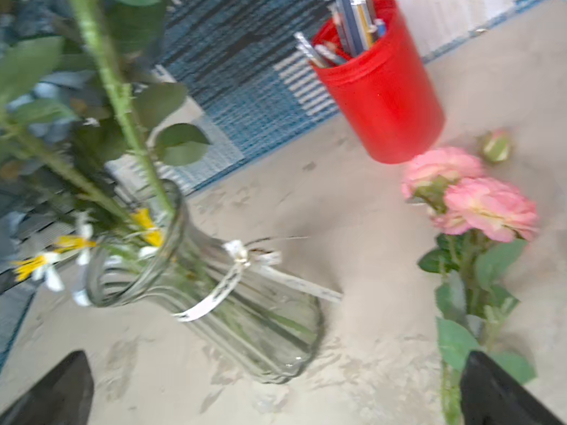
[INFO] distance, fingertips to the pink flower sprig seen at column 482, row 204: 25.9 centimetres
